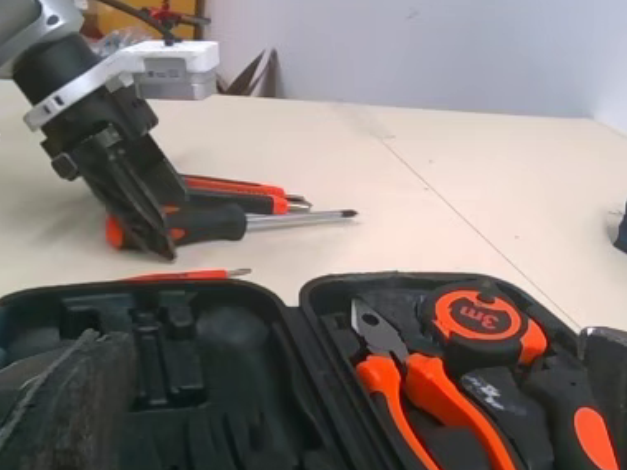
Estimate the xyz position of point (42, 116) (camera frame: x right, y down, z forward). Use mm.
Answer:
(-152, -66, 366)

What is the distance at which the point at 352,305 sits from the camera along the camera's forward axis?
347 millimetres

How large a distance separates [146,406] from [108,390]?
0.645 feet

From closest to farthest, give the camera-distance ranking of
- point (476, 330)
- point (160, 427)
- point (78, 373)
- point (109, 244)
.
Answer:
point (78, 373) → point (160, 427) → point (476, 330) → point (109, 244)

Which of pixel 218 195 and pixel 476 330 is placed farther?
pixel 218 195

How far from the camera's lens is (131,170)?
38.5 centimetres

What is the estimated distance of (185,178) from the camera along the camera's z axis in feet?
1.496

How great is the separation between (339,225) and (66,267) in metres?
0.197

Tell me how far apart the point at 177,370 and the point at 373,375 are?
8.8 centimetres

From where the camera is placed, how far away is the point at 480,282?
1.213 ft

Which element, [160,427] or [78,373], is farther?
[160,427]

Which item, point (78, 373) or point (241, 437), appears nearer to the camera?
point (78, 373)

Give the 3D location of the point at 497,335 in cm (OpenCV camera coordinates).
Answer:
(9.4, 5.1, 32.5)

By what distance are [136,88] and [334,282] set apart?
0.161 metres

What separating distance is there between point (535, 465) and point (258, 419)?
115 mm

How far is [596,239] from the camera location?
541 mm

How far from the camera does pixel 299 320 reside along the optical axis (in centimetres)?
31.7

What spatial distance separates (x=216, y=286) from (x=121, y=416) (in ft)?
0.798

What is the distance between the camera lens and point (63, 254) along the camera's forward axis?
380 millimetres

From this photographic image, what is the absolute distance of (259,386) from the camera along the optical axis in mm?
286

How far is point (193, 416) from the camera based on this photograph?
0.847 feet

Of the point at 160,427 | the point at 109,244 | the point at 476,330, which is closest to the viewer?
the point at 160,427

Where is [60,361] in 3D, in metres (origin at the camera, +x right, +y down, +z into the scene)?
(-0.030, 0.015, 0.076)
